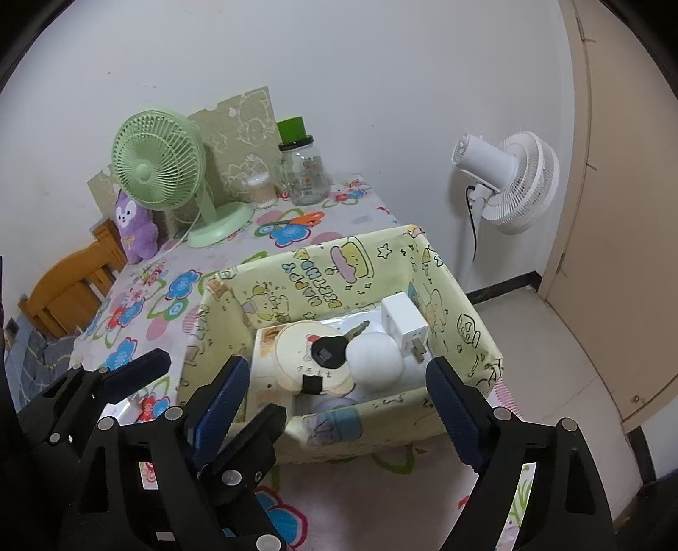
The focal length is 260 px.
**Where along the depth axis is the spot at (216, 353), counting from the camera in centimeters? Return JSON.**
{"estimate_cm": 19.0}

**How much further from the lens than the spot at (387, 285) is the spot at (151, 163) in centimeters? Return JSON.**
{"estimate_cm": 7.7}

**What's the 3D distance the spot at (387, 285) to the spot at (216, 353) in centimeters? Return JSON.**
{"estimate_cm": 16.8}

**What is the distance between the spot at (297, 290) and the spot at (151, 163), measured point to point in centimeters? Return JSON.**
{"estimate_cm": 37.3}

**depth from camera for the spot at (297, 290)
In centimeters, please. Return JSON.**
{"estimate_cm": 24.3}

